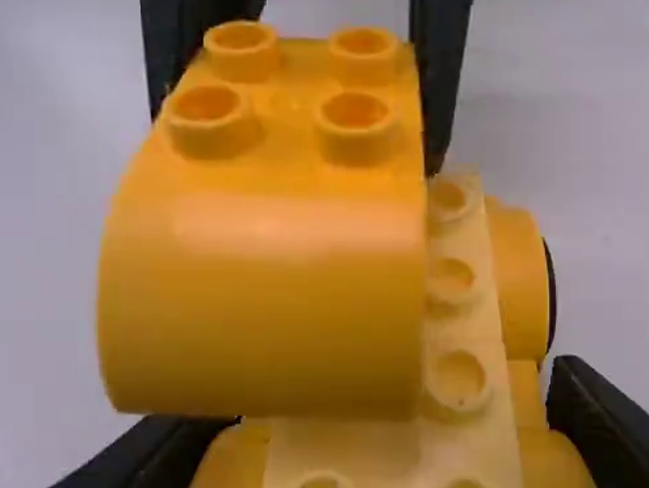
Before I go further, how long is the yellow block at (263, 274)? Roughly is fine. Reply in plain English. About 5 cm.
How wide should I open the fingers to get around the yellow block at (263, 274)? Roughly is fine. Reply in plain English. My estimate is 3 cm.
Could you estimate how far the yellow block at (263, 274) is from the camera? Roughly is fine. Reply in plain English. Around 5 cm.
